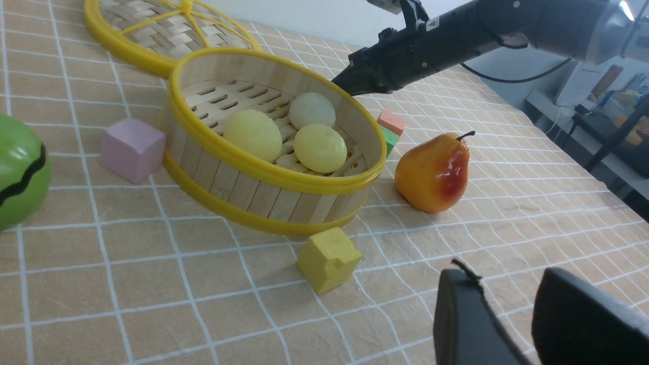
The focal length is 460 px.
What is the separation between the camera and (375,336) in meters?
0.360

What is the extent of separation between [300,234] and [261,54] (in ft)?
0.752

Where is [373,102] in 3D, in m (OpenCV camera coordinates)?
(0.074, -0.136, 0.727)

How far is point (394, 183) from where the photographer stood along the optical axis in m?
0.545

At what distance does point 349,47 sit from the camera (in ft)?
2.874

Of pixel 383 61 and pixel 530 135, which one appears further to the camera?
pixel 530 135

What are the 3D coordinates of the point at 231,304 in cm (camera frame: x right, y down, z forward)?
(-6.8, 8.3, 32.7)

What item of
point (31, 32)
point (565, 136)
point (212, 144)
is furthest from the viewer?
point (565, 136)

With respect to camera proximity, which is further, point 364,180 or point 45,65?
point 45,65

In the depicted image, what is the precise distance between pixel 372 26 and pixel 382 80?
42.1 cm

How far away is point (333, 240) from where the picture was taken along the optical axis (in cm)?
37.6

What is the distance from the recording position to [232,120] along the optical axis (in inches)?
16.34

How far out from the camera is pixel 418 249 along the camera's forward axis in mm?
477

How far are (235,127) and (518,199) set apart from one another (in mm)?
461

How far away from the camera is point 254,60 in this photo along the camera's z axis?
52.0cm

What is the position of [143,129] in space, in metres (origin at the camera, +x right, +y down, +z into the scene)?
(-0.150, -0.048, 0.377)

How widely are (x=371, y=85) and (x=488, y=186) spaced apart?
259 mm

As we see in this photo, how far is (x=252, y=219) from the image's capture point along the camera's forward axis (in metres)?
0.391

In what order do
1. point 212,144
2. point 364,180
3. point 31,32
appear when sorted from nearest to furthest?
point 212,144 < point 364,180 < point 31,32

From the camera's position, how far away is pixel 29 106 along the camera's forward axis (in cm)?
39.3

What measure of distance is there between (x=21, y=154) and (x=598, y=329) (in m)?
0.296

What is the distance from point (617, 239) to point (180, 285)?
2.271 ft

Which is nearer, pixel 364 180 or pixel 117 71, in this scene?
pixel 364 180
